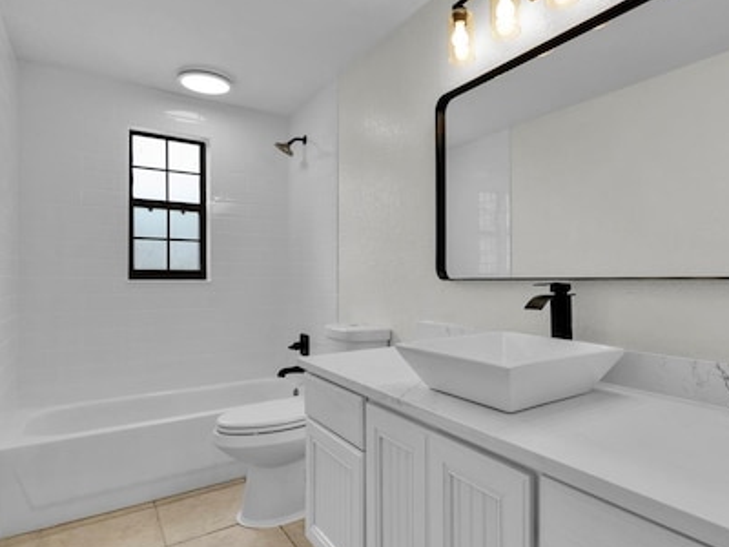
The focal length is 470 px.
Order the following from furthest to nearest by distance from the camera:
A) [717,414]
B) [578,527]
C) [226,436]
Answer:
[226,436] → [717,414] → [578,527]

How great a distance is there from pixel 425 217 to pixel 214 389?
2.08 metres

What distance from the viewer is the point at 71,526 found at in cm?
233

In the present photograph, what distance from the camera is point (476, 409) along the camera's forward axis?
102 cm

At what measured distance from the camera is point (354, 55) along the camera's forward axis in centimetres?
265

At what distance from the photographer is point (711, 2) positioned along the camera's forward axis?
1047mm

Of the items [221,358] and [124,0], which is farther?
[221,358]

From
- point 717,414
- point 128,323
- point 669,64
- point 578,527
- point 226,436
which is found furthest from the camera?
point 128,323

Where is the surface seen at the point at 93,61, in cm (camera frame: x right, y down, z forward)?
(-147, -118, 295)

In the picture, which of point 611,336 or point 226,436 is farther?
point 226,436

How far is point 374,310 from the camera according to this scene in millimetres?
2450

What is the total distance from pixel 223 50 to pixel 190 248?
4.45 ft

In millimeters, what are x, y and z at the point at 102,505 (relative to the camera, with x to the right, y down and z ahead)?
(-1215, 1116, 2437)

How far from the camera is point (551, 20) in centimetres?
149

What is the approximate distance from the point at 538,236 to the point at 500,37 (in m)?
0.73

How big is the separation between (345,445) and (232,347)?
7.44 feet

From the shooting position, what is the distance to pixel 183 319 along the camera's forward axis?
3.39 m

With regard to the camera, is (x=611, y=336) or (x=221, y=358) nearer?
(x=611, y=336)

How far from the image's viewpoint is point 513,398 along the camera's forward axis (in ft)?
3.12

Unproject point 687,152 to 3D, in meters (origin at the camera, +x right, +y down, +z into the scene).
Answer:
(0.81, -0.30, 1.08)

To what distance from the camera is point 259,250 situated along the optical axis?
11.9 ft

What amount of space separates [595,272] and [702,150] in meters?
0.42

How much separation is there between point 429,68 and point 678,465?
1.85 metres
